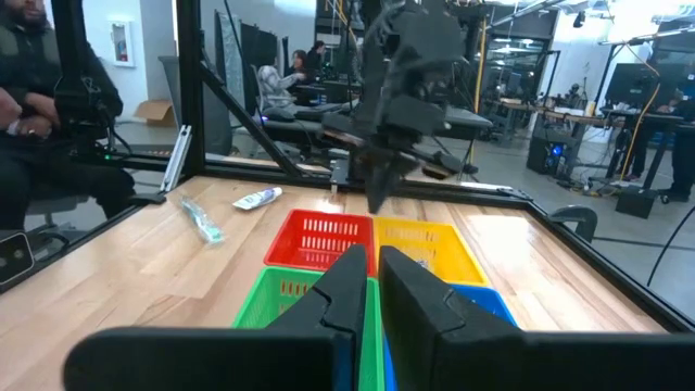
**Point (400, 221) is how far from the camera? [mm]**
~485 millimeters

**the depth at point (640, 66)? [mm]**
~3447 millimeters

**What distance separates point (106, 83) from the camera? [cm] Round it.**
~77 centimeters

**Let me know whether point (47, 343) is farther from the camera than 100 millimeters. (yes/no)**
Yes

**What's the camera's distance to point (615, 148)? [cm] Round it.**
~362 centimeters

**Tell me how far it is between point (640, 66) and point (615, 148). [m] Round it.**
~0.81 meters

